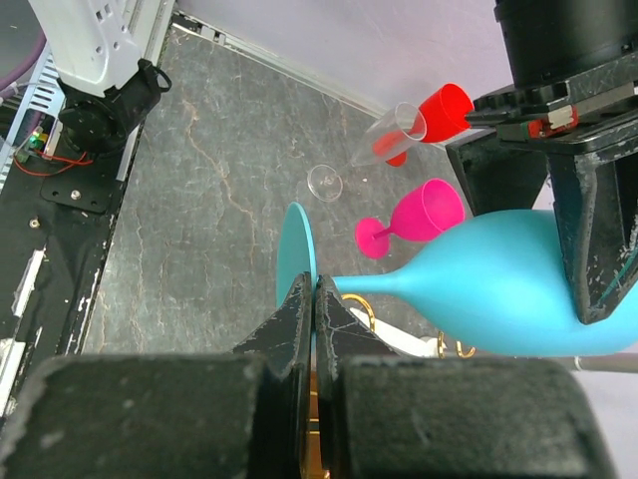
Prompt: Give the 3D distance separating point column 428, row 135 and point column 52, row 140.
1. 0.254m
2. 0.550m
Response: 2

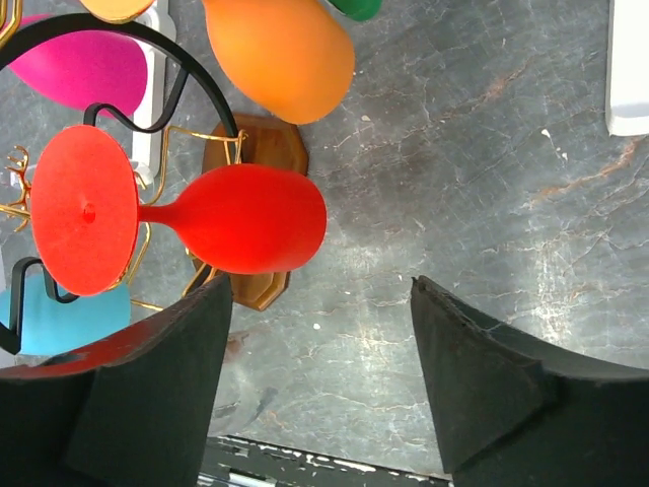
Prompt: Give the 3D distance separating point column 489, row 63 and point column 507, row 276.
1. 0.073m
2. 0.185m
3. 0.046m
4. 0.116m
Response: 2

